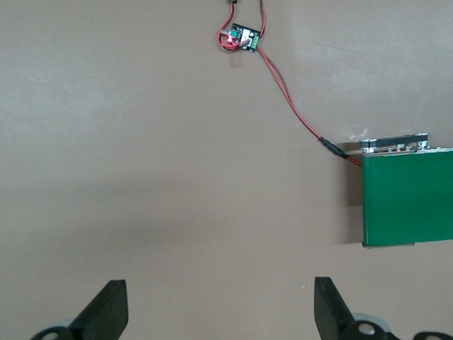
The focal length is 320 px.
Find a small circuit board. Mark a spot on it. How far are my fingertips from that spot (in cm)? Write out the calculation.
Where the fingertips would meet: pixel (222, 285), depth ≈ 16.4 cm
Small circuit board: pixel (241, 34), depth ≈ 52.6 cm
Forward = object depth − fingertip depth = 52.6 − 16.4 = 36.2 cm
Right of the fingertips ≈ 0.8 cm
Down from the fingertips ≈ -28.0 cm
Total distance = √(forward² + right² + down²) = √(36.2² + 0.8² + (-28.0)²) = 45.8 cm
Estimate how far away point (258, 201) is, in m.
0.578
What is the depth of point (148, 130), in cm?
55.9
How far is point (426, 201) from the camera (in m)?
0.504
